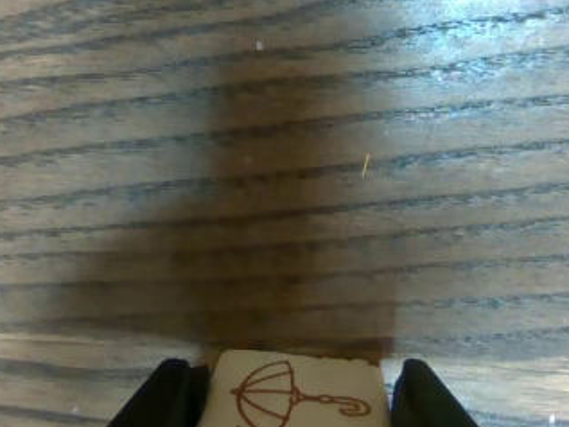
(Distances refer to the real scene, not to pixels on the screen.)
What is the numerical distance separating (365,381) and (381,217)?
28 mm

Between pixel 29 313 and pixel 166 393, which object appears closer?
pixel 166 393

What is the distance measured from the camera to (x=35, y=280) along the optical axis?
109mm

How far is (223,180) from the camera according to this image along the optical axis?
10.3 cm

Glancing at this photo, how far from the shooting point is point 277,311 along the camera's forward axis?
108mm

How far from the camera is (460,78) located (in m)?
0.10

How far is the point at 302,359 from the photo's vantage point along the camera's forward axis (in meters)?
0.11

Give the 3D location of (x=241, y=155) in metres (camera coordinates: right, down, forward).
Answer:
(-0.008, -0.010, 0.102)

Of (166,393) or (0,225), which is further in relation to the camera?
(0,225)

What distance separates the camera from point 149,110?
0.10 metres

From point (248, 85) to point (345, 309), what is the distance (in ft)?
0.14

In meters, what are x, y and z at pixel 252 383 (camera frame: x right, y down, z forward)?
(-0.005, 0.028, 0.099)

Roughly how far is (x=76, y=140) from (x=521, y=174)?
7.8cm

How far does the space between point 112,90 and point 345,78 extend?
0.132 feet

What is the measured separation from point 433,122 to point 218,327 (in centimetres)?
5.3

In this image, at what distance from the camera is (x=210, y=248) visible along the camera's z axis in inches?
4.16

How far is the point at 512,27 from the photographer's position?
95 millimetres

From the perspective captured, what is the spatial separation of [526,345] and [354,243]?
0.04 m

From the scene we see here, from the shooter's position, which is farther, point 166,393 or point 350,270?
point 350,270

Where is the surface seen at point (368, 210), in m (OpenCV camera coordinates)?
(0.015, -0.001, 0.103)

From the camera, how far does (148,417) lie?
74mm
